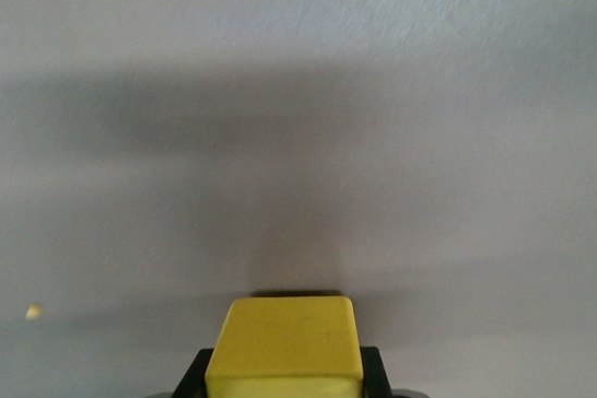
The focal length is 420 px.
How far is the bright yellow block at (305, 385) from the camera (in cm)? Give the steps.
Physical size ≈ 4.7 cm
Opposite edges: (206, 387), (362, 384)
Size in pixels = √((362 − 206)² + (387 − 384)²) = 156 px
Distance from the camera = focal length × physical size ÷ size in pixels = 420 × 4.7 ÷ 156 = 12.7 cm
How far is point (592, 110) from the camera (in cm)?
15.1
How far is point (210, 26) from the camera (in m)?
0.14
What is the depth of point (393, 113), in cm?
15.2
